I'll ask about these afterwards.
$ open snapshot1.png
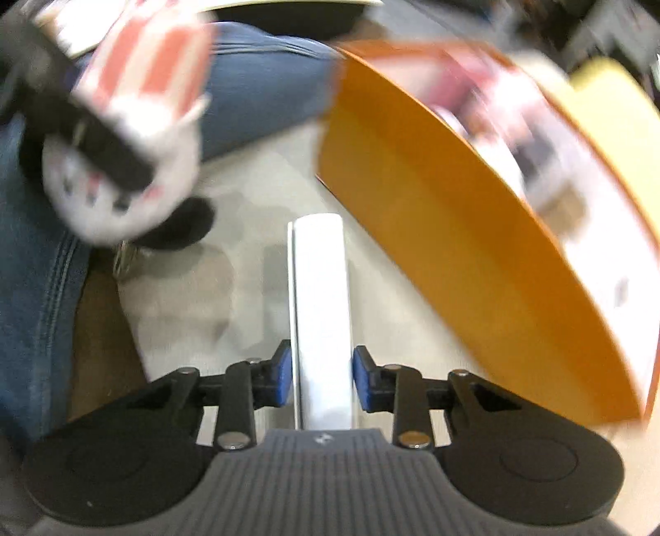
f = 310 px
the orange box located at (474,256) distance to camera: 15 cm
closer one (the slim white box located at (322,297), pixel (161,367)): the slim white box located at (322,297)
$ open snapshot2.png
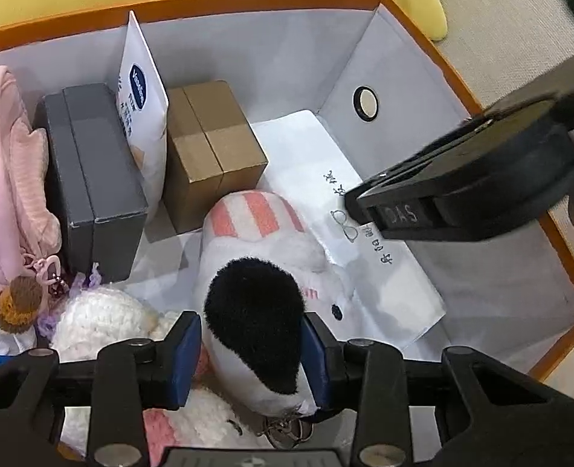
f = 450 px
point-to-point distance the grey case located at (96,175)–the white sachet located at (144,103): 3 cm
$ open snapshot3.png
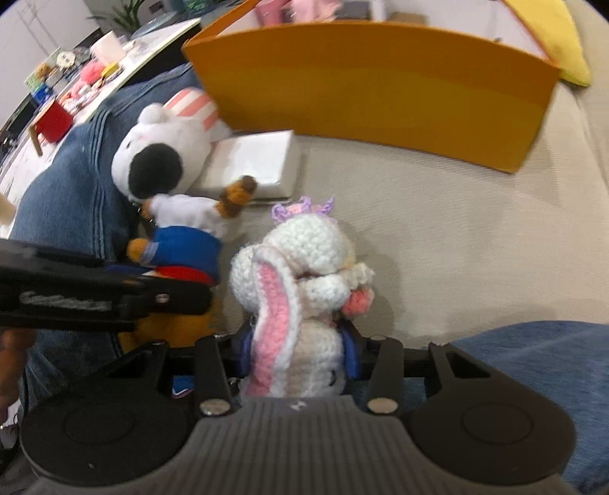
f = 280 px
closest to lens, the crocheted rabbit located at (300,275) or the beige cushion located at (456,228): the crocheted rabbit
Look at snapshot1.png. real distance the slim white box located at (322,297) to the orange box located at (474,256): 9 cm
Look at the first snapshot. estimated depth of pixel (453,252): 16 cm
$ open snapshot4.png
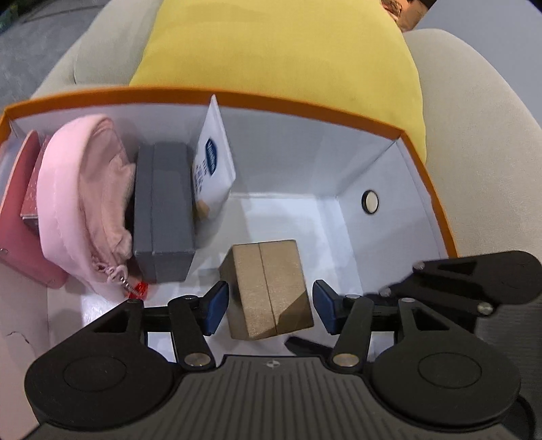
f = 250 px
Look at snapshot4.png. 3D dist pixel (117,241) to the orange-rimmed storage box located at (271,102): 12 cm
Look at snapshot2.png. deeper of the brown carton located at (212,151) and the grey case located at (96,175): the brown carton
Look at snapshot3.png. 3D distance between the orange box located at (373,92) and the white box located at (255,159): 11 cm
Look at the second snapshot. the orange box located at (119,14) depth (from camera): 16 cm
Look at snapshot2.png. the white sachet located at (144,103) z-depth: 17 cm
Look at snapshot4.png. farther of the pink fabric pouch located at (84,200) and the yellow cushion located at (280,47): the yellow cushion
